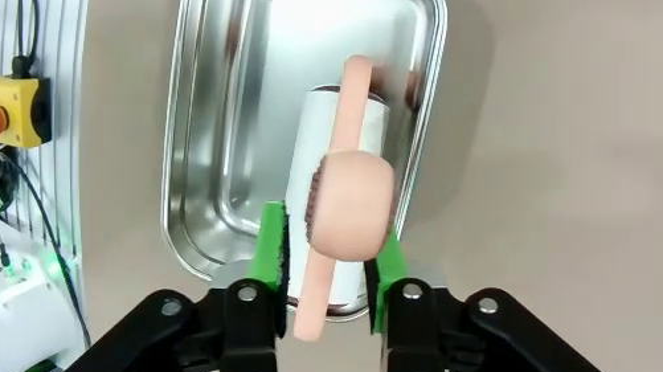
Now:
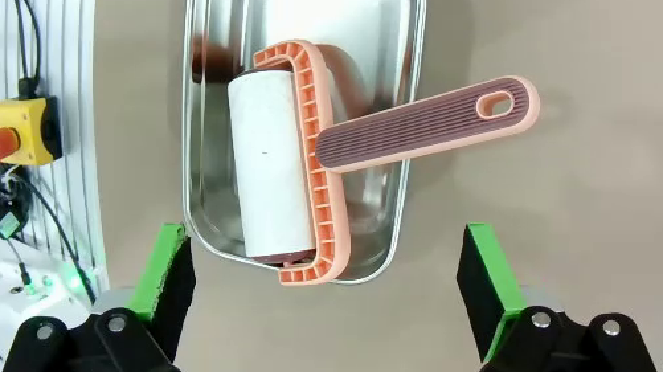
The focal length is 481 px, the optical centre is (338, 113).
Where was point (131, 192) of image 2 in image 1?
[112, 191]
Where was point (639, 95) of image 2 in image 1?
[662, 145]
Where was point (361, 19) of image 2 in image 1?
[372, 33]
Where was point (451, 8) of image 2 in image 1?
[471, 31]
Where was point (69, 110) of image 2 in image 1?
[62, 93]
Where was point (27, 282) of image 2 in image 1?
[6, 264]
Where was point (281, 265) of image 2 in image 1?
hidden
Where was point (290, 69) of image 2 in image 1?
moved
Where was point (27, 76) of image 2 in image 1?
[22, 54]
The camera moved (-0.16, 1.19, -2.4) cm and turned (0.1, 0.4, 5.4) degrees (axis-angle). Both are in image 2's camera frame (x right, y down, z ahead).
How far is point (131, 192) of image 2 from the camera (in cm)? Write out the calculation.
Same point in image 1: (112, 191)
Lens distortion: too large to triangulate
Depth ~ 35.0 cm
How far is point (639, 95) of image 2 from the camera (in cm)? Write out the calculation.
Same point in image 1: (662, 145)
Lens distortion: too large to triangulate
Depth ~ 25.8 cm
